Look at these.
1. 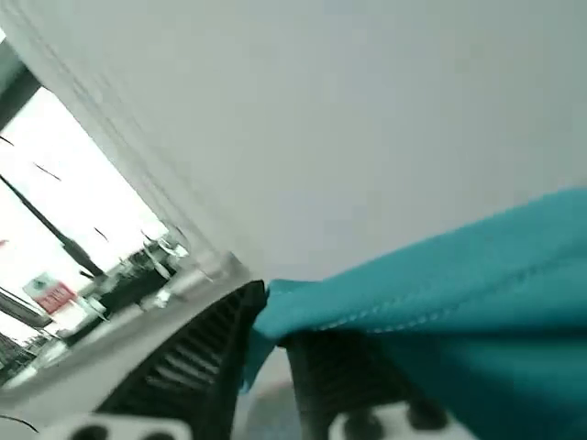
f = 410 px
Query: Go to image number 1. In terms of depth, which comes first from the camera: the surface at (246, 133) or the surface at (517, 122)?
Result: The surface at (517, 122), I think.
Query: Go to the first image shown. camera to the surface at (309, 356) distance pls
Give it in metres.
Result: Depth: 0.103 metres.
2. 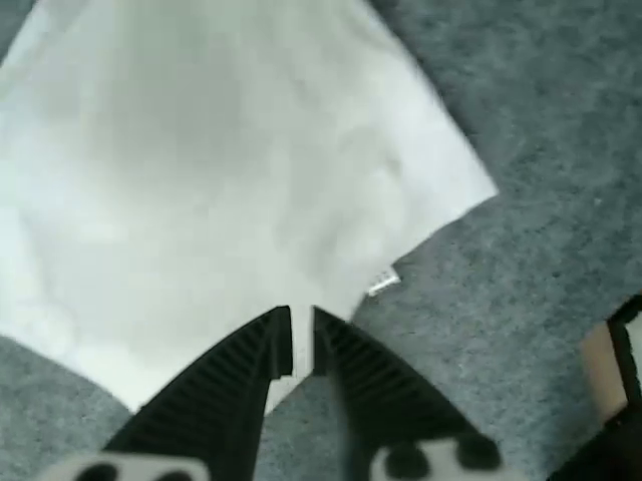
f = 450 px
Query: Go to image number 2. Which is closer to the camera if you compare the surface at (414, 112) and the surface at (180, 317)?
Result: The surface at (414, 112) is the nearer one.
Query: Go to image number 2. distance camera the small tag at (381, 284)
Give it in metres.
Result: The depth is 0.192 metres.
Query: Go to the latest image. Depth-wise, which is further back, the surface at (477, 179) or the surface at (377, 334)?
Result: The more distant is the surface at (377, 334).
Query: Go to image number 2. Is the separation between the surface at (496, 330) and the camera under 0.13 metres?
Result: nope
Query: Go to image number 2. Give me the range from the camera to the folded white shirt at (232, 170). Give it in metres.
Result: 0.172 metres, roughly.
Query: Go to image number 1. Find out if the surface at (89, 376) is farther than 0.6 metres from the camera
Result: yep
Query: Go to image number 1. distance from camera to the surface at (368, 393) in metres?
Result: I'd say 0.087 metres.
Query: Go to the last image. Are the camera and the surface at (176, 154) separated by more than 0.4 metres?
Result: nope
